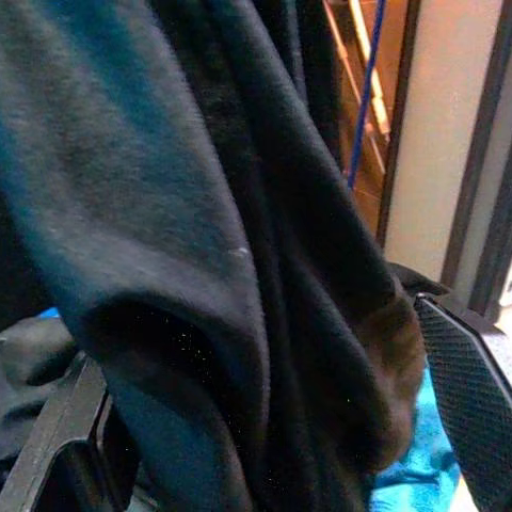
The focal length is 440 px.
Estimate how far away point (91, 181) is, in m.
0.06
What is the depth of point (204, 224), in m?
0.06
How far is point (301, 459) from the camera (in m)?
0.08
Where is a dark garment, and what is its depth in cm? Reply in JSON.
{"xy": [171, 234], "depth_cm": 6.1}
